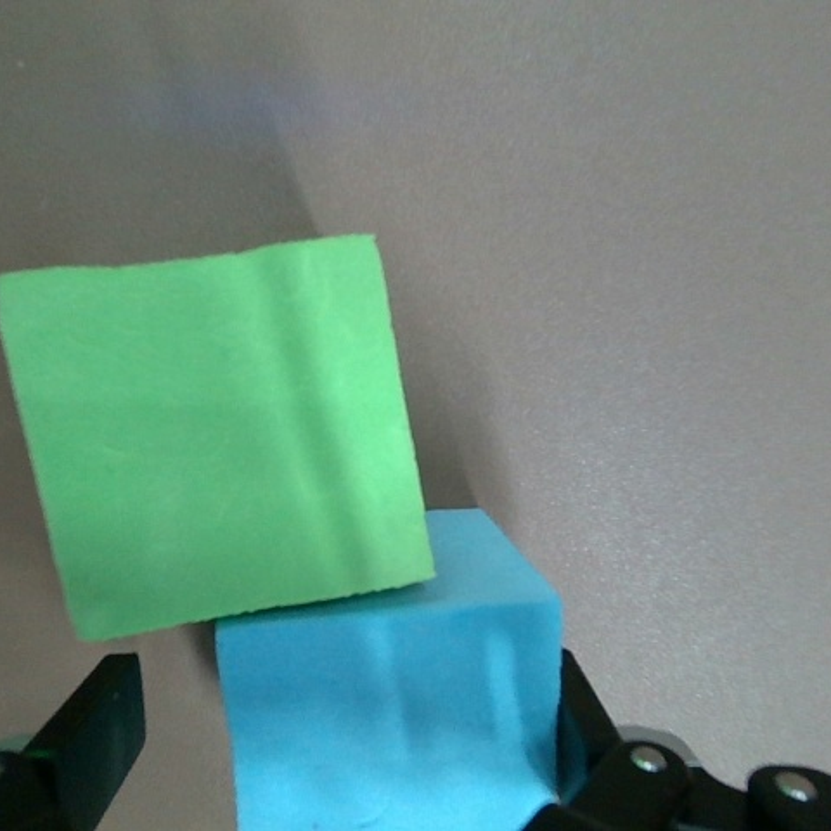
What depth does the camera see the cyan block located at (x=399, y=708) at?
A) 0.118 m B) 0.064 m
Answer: A)
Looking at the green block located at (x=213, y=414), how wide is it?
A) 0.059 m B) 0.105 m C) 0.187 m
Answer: A)
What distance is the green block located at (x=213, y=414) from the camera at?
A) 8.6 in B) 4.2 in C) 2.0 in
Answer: B)
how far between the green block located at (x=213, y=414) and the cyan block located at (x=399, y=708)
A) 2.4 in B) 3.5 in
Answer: A)
